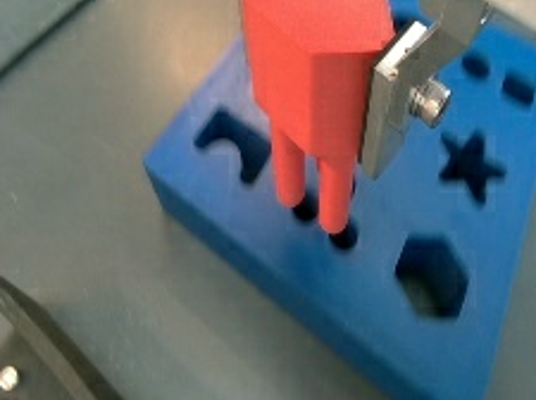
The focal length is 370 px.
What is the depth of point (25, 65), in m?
0.349
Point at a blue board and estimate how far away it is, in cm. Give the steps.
Position in the image: (415, 294)
Edges: (290, 311), (515, 37)
Apparent size = sqrt((515 - 290)^2 + (311 - 37)^2) = 355 px
True size: about 24.0 cm
Depth = focal length * true size / apparent size = 370 * 24.0 / 355 = 25.0 cm
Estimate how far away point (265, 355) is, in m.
0.245
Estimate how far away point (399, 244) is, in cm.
22.3
